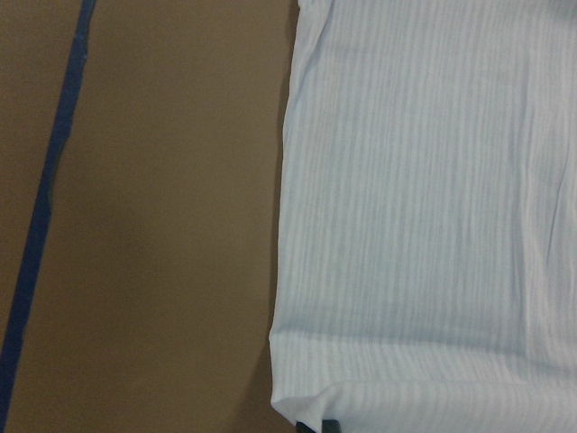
Which is at less depth: point [514, 98] or point [338, 379]? Answer: Point [338, 379]
Tell me whether point [196, 272] is closer to the camera than point [301, 408]. Answer: No
distance camera point [57, 65]
[cm] Answer: 23.3 centimetres
i need the depth for point [107, 416]
[cm] Answer: 21.4 centimetres
Say the depth of point [270, 365]. [cm] Answer: 22.3 centimetres
I'd like to know the distance between point [107, 416] and point [196, 272]. [cm] Answer: 8.4 centimetres
